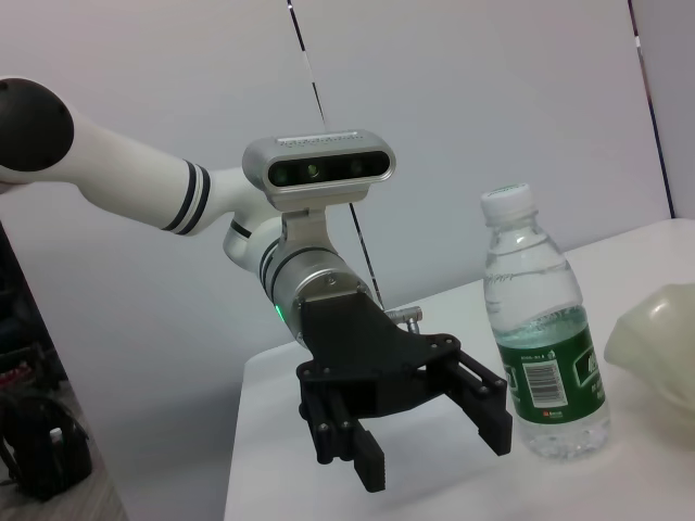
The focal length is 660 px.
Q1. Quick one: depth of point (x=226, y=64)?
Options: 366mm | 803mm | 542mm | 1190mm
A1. 803mm

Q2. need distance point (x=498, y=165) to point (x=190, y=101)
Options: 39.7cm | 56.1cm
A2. 39.7cm

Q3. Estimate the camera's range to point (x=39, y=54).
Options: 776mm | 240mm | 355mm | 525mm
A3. 776mm

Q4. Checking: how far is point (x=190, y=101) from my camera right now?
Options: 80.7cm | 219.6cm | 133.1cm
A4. 80.7cm

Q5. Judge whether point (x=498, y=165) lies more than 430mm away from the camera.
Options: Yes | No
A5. Yes

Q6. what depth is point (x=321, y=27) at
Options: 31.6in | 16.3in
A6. 31.6in

